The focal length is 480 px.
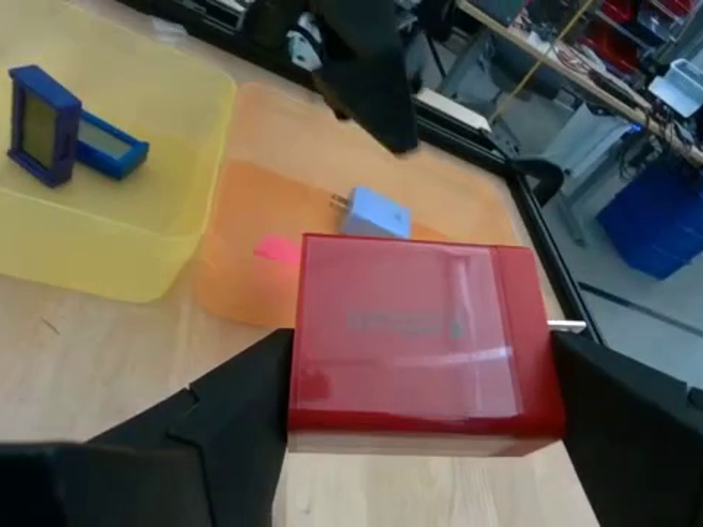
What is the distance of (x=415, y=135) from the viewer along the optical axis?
19.9 centimetres

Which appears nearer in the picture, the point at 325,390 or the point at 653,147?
the point at 325,390

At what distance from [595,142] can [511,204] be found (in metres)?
2.998

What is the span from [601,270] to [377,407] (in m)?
2.948

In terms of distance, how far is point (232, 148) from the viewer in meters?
0.406

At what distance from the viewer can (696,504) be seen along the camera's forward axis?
5.9 cm

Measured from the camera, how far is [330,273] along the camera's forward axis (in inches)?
4.14

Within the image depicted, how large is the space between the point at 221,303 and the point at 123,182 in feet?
0.405

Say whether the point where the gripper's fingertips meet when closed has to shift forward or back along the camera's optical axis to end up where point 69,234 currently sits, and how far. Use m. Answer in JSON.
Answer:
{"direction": "forward", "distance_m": 0.123}

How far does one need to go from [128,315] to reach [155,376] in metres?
0.041

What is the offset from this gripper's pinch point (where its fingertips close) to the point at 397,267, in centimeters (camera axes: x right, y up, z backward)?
(-0.5, 1.8, 0.2)

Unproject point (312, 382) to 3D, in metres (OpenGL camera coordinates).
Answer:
(-0.007, -0.023, -0.091)

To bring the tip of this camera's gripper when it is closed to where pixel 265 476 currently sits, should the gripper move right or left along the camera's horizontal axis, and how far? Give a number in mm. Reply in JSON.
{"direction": "left", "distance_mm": 30}

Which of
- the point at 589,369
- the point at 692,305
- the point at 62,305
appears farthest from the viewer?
the point at 692,305

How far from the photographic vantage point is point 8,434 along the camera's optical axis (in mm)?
210

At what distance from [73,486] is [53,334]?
244 millimetres

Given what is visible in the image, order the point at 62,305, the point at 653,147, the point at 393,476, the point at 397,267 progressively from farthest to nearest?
the point at 653,147 → the point at 393,476 → the point at 62,305 → the point at 397,267

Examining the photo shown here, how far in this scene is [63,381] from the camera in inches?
9.19

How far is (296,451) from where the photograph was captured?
9.9 cm

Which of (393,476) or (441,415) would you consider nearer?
(441,415)

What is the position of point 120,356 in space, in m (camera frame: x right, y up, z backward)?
(-0.121, -0.049, -0.254)

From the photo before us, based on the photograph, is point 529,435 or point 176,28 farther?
point 176,28

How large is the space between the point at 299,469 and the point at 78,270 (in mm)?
157

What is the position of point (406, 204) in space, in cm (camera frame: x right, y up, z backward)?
(5.4, 5.8, -46.4)

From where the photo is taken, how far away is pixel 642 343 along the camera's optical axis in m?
2.338

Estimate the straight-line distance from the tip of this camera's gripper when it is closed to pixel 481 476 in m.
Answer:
0.246

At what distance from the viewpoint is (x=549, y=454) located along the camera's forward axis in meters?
0.352
